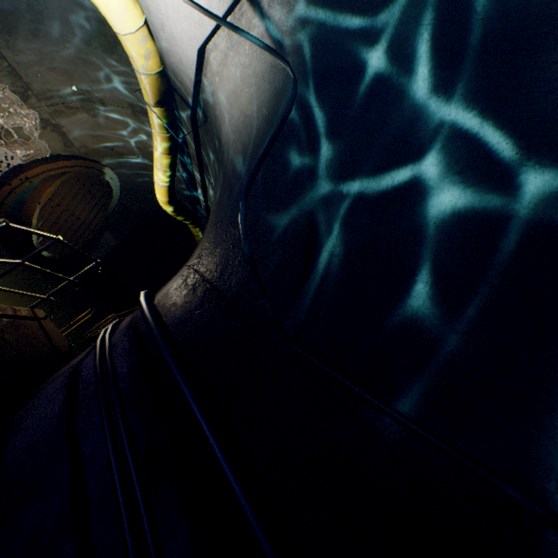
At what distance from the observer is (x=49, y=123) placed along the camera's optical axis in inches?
219

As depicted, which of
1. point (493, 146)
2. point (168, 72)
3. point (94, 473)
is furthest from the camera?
point (168, 72)

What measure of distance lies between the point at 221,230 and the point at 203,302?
880 millimetres

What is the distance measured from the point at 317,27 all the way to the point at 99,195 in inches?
322

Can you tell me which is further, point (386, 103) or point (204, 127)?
point (204, 127)

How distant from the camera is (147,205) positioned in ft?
31.6

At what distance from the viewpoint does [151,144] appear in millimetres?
6488

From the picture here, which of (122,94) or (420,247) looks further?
(122,94)

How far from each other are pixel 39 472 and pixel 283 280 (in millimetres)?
2146

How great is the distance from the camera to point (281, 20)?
6.78 ft

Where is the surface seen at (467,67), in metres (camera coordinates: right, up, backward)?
(0.85, 0.95, -1.25)

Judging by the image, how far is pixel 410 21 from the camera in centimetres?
141

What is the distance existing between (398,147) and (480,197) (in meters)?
0.54

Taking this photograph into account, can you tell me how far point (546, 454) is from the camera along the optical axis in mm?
909

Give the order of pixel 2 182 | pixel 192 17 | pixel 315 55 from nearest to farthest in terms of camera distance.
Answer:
pixel 315 55 → pixel 192 17 → pixel 2 182

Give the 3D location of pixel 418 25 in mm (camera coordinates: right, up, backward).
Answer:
(690, 1256, -1384)

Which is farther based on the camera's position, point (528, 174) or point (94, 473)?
point (94, 473)

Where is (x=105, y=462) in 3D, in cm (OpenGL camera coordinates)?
(-112, -118, -180)

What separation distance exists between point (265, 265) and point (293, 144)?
100cm

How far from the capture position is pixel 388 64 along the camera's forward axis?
155 cm

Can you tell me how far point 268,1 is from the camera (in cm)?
208

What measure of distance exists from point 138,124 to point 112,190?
2913mm

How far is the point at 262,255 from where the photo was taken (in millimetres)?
2289
